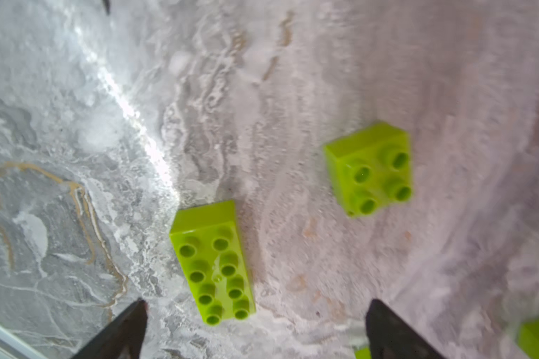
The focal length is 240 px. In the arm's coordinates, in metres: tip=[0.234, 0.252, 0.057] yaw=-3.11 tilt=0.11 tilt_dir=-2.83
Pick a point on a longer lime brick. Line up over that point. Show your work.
Longer lime brick: pixel (204, 232)
Going straight down, the gripper lands at: (245, 233)
Gap right in the picture ≈ -0.020 m
Gap up in the picture ≈ 0.017 m
Picture right, in the arm's axes = (cos(yaw), sin(yaw)) = (cos(-3.11), sin(-3.11)) = (-1.000, -0.032)
Picture up, in the arm's axes = (-sin(yaw), cos(yaw)) = (0.032, -1.000)
Move = gap right * picture right + gap up * picture up = -0.020 * (-1.000, -0.032) + 0.017 * (0.032, -1.000) = (0.021, -0.016) m
New position = tip + move = (0.234, 0.252) + (0.021, -0.016) = (0.255, 0.236) m
Length of the move = sqrt(0.021^2 + (-0.016)^2) = 0.026 m
Lined up already (within 0.02 m)? 0.026 >= 0.02, so no
